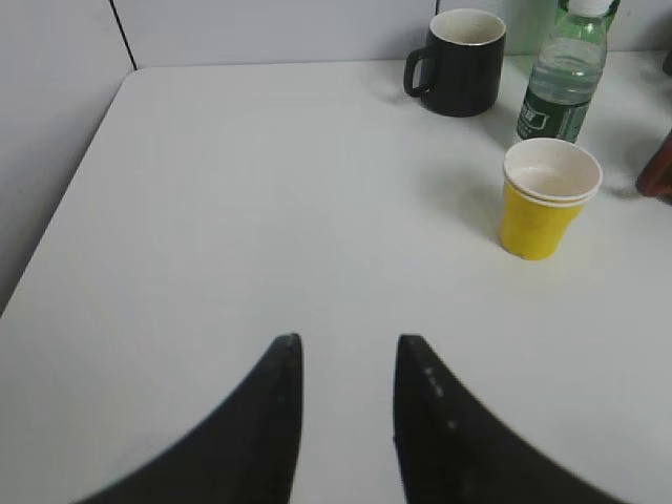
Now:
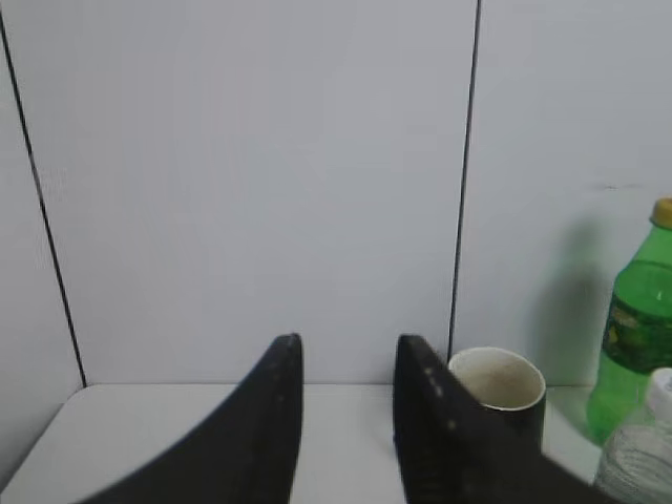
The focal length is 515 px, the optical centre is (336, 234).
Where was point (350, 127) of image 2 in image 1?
out of view
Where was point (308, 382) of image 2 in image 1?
[317, 57]
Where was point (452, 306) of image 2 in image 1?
out of view
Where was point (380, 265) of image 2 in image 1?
out of view
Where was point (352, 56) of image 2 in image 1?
out of view
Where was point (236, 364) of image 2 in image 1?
[255, 41]
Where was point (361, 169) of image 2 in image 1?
out of view
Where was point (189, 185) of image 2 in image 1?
out of view
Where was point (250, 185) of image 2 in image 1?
out of view
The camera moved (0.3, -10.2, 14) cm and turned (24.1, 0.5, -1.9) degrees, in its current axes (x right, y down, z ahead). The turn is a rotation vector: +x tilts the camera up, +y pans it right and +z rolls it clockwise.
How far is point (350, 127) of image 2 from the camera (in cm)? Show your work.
Same point in image 1: out of view, so can't triangulate
Estimated depth ≈ 48.1 cm
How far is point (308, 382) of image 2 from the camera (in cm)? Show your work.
Same point in image 1: (317, 57)
Lens distortion: small
With the camera's turn undone = (317, 57) rotated by (-24.1, -0.5, 1.9) degrees = (316, 280)
Parallax in y = 280 - 382 = -102 px
Pixels from centre = 280 - 234 = 46 px
Depth = (focal length * move down - pixels from centre * move ahead) / parallax = (515 * (-10.2) - 46 * 14) / (-102) = (-5253 - 644) / (-102) = -5897 / (-102) = 57.8 cm
